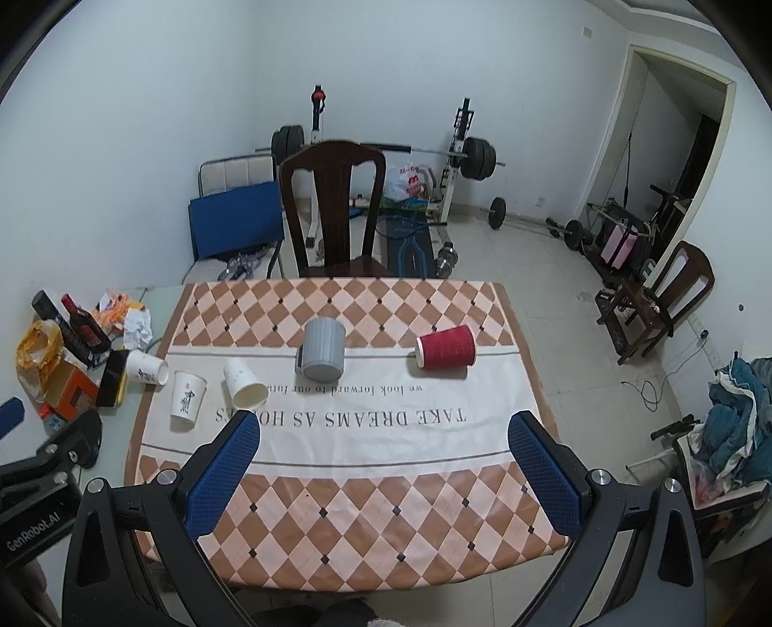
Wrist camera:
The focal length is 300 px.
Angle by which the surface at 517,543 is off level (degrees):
0
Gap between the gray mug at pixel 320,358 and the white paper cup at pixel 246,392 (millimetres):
65
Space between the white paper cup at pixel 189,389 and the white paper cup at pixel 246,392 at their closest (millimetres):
50
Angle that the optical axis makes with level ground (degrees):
47
